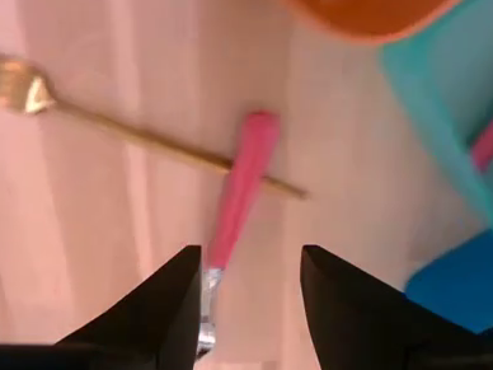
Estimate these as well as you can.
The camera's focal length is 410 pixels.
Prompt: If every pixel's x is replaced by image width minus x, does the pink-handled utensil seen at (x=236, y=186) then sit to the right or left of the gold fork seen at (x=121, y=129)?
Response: Left

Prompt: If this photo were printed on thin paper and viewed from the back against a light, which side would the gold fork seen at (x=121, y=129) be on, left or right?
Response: Right

